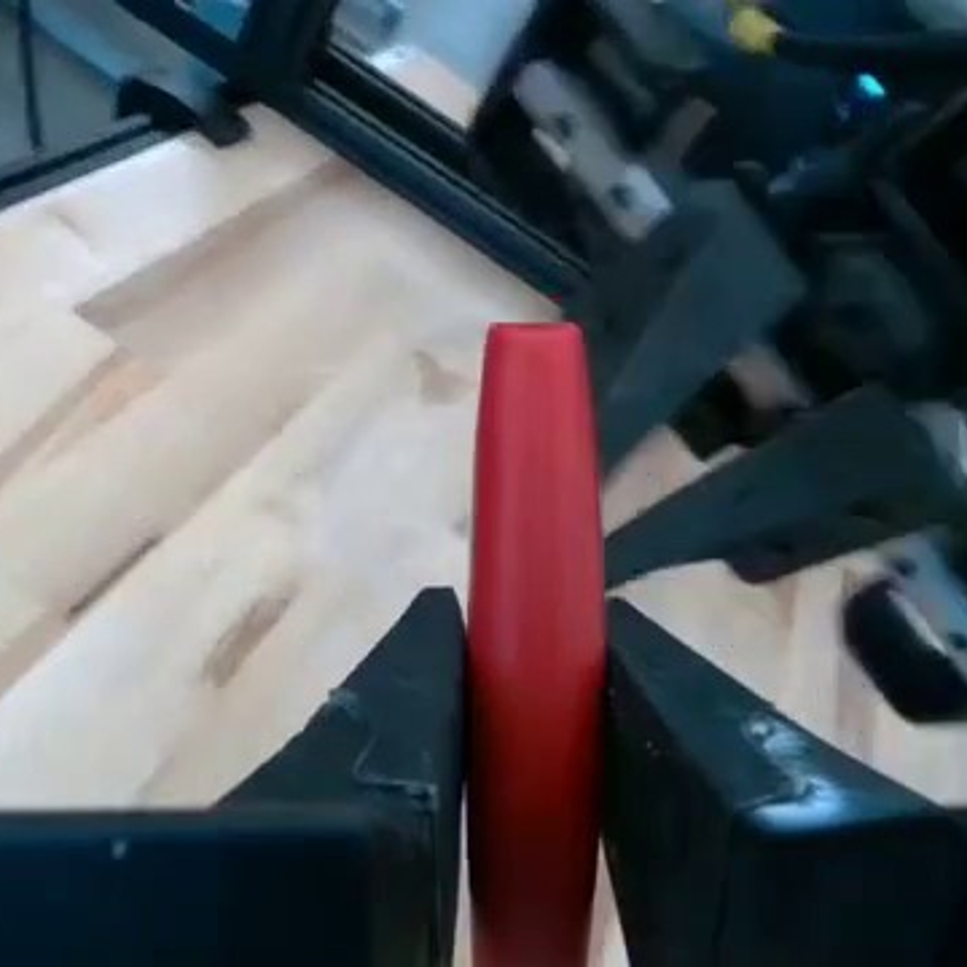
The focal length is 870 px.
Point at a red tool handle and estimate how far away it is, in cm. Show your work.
Pixel: (535, 581)
Opposite edges: (468, 646), (603, 646)
Size in pixels = 603 − 468 = 135 px
Physical size ≈ 1.3 cm
Depth = focal length × physical size ÷ size in pixels = 870 × 1.3 ÷ 135 = 8.4 cm
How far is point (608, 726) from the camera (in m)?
0.087
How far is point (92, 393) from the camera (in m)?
0.298
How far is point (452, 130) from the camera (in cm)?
50.1
